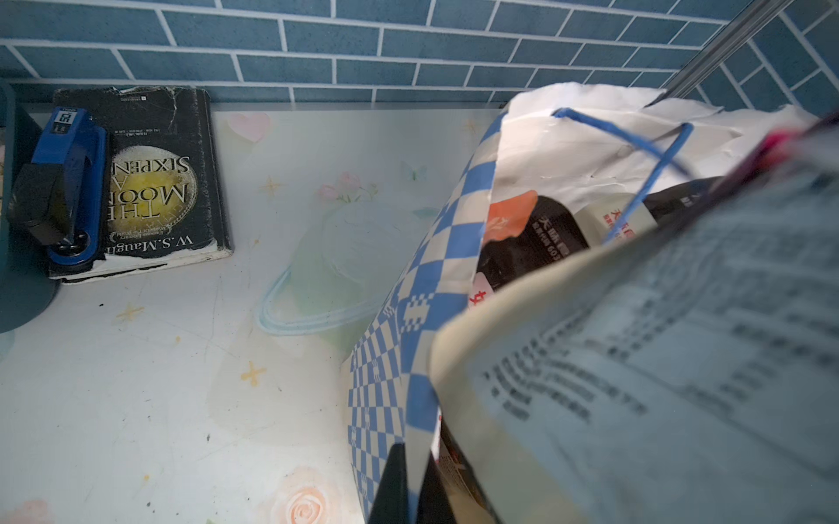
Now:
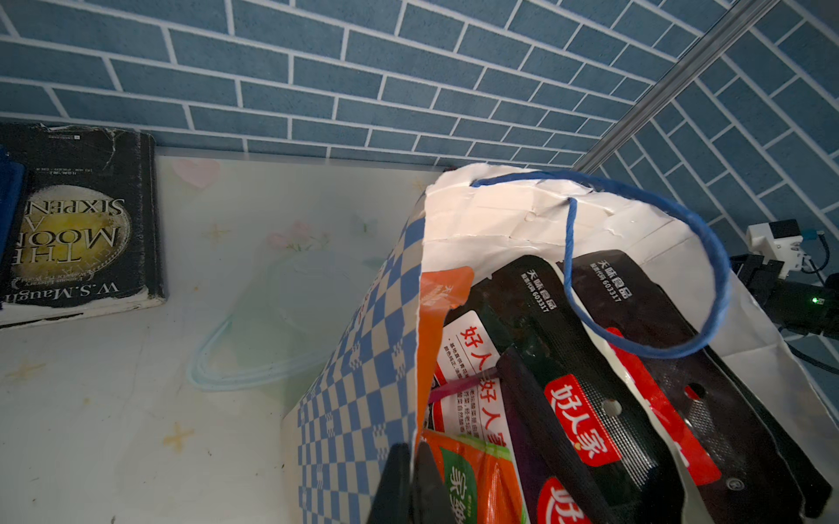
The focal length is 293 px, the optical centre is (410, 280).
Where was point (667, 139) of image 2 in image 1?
[802, 38]
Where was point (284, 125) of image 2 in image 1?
[328, 68]
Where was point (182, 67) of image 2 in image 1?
[226, 11]
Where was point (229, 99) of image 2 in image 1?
[274, 43]
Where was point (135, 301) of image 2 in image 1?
[207, 253]
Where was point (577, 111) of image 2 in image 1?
[673, 13]
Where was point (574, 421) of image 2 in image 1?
moved
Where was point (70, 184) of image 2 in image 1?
[143, 144]
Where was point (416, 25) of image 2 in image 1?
out of view
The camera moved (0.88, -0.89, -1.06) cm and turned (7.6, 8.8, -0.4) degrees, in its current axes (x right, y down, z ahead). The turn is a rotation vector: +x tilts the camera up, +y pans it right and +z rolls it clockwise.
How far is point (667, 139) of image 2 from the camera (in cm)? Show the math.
Match in image 1: (802, 38)
Lens distortion: small, but non-square pixels can throw off triangulation
Depth by eye ≈ 60.2 cm
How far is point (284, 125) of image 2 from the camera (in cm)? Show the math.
Match in image 1: (328, 68)
Lens distortion: small, but non-square pixels can throw off triangulation
Depth by eye ≈ 42.5 cm
